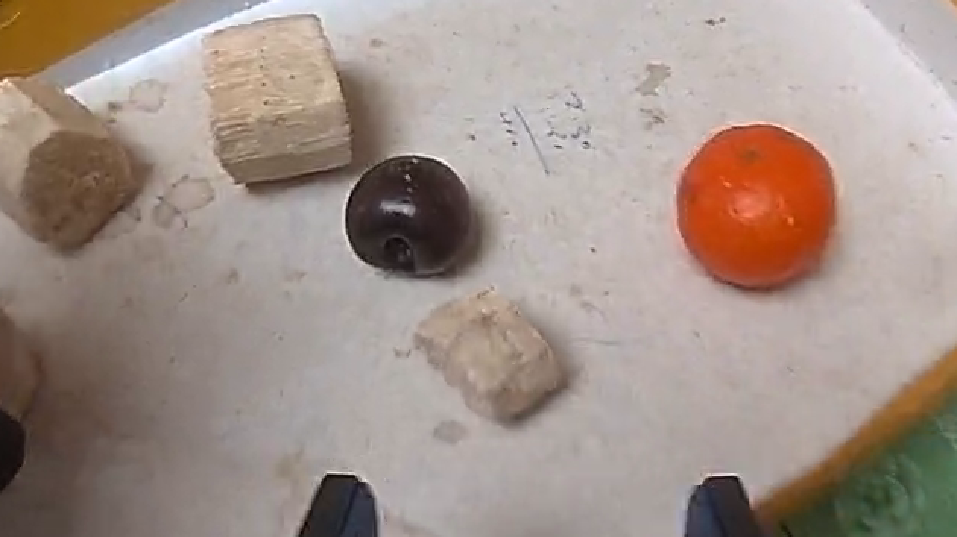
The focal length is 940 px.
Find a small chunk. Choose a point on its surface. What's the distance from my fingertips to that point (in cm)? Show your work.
Where the fingertips would meet: pixel (530, 517), depth ≈ 12.9 cm
Small chunk: pixel (491, 358), depth ≈ 17.3 cm
Forward = object depth - fingertip depth = 17.3 - 12.9 = 4.4 cm
Right of the fingertips ≈ -0.7 cm
Down from the fingertips ≈ -1.8 cm
Total distance = √(forward² + right² + down²) = √(4.4² + (-0.7)² + (-1.8)²) = 4.8 cm
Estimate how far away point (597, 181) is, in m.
0.218
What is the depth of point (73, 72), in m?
0.230
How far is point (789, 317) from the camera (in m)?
0.200
